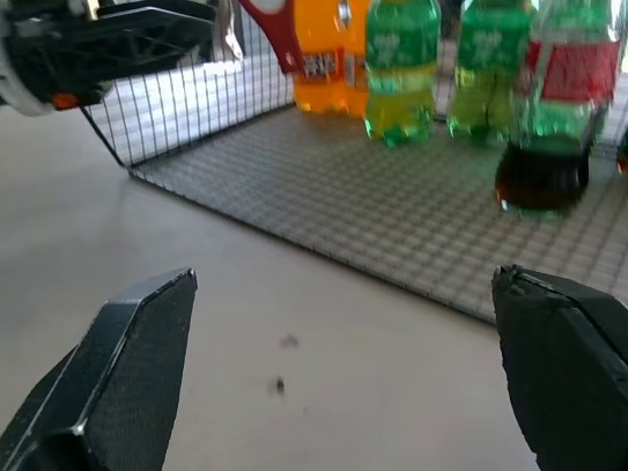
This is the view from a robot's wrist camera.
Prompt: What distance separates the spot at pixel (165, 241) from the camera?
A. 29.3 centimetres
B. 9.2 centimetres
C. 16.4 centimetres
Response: A. 29.3 centimetres

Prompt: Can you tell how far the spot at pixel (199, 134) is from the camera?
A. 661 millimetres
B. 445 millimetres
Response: B. 445 millimetres

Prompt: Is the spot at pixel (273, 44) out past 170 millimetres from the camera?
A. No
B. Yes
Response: B. Yes

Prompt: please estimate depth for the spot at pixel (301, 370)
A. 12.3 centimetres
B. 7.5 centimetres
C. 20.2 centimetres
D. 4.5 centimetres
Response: C. 20.2 centimetres

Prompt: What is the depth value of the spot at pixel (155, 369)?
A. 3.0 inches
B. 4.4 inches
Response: A. 3.0 inches

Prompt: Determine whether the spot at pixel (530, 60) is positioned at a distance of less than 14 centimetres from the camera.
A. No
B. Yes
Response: A. No

